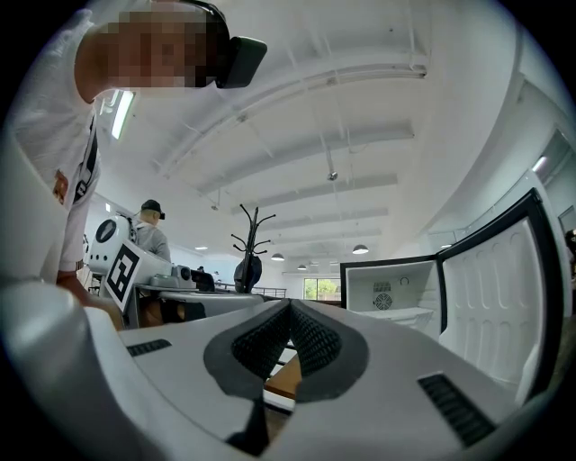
Input: Point to a black coat stand.
Output: (250, 244)
Input: From where the camera is, is pixel (332, 113) the more distant one compared to pixel (280, 182)? Reply YES or NO.
Output: NO
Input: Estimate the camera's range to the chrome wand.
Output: No chrome wand in this image
